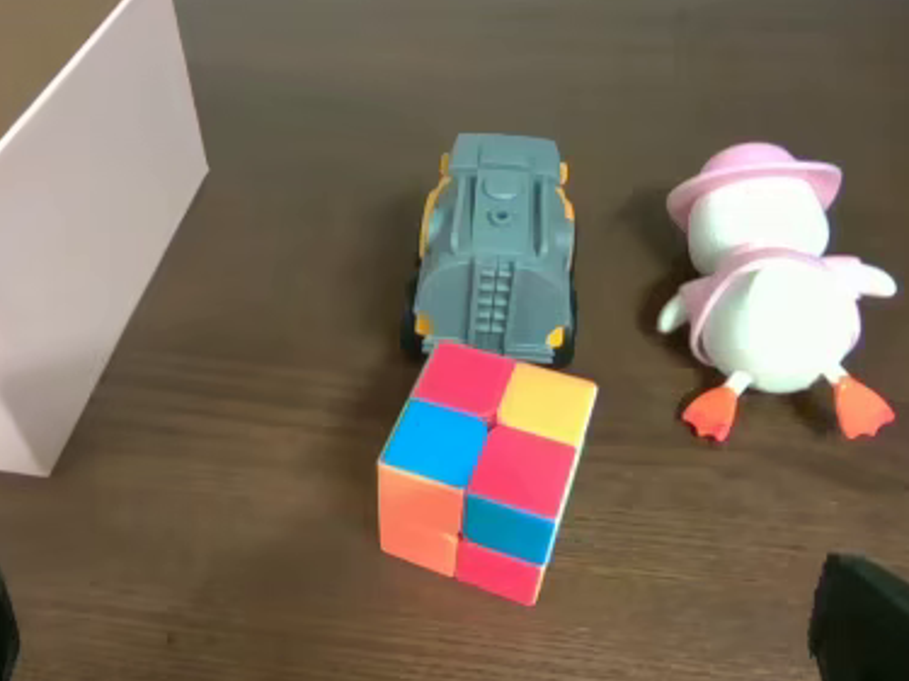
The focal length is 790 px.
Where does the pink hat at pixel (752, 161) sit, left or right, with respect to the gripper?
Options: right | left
right
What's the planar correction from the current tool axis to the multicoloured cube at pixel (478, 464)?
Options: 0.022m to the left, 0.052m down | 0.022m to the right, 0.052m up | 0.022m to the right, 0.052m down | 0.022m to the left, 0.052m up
0.022m to the right, 0.052m down
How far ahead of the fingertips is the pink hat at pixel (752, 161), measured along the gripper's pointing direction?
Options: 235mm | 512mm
235mm
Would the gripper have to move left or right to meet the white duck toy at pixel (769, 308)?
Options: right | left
right
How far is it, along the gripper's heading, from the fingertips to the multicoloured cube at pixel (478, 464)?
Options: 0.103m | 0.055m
0.103m
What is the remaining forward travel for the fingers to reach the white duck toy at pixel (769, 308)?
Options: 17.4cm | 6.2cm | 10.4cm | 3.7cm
17.4cm
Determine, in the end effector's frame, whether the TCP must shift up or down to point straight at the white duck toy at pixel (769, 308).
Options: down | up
down
